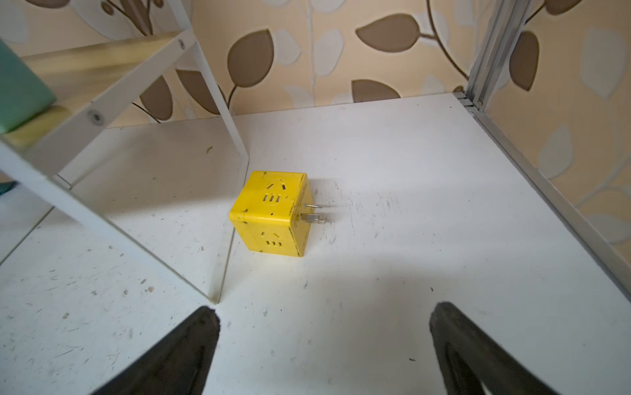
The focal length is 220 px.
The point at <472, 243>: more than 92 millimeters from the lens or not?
Yes
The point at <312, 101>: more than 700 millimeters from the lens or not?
No
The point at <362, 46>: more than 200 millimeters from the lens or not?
Yes
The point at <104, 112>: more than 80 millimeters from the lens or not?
Yes
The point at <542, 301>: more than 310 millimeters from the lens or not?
No
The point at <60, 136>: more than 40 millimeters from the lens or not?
Yes
